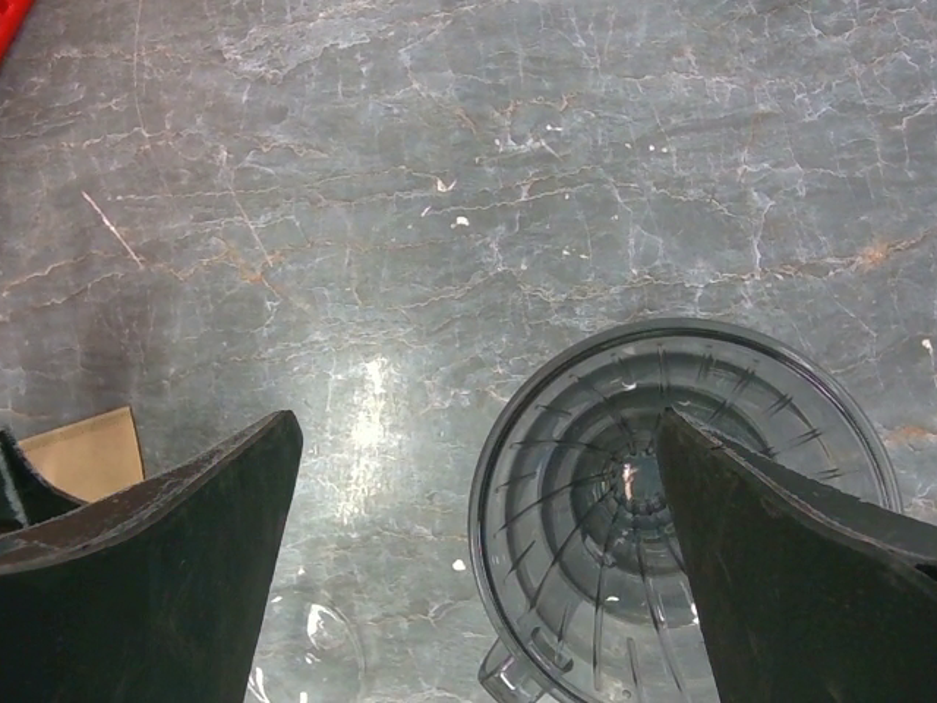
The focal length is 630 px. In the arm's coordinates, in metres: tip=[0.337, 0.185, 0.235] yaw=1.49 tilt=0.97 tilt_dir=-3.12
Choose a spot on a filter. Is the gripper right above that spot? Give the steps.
Filter: at (580, 571)
Going straight down, the gripper lands at: (485, 424)
Gap right in the image ≈ 0.025 m
Gap up in the image ≈ -0.044 m
Image right, in the arm's axes = (cos(yaw), sin(yaw)) = (cos(1.49), sin(1.49)) = (0.081, 0.997)
Image up, in the arm's axes = (-sin(yaw), cos(yaw)) = (-0.997, 0.081)
Move = gap right · image right + gap up · image up = 0.025 · (0.081, 0.997) + (-0.044) · (-0.997, 0.081) = (0.046, 0.021) m
Goal = tip + move = (0.337, 0.185) + (0.046, 0.021) = (0.383, 0.206) m
Length of the move = √(0.046² + 0.021²) = 0.051 m
Lined up (within 0.02 m)? 0.051 ≥ 0.02, so no
